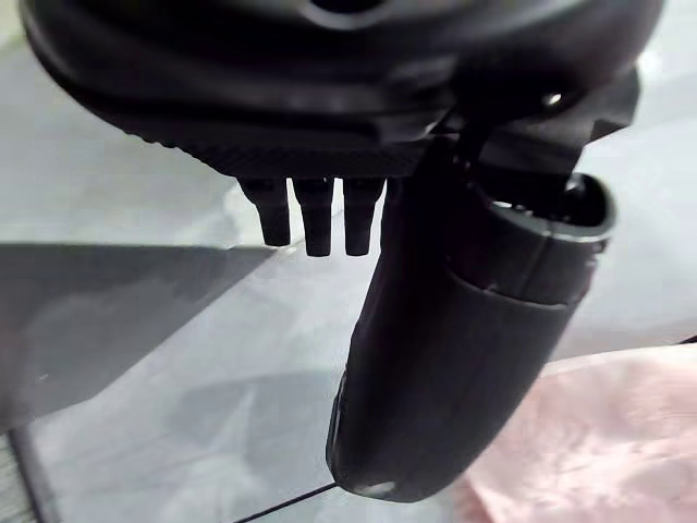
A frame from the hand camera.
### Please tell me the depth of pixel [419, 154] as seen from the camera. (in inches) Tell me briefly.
It's 2.4in away.

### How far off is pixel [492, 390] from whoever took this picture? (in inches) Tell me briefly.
That's 2.9in.

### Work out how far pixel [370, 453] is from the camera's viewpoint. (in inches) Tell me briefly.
Somewhere near 3.5in.

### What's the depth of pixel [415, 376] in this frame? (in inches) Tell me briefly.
2.9in.

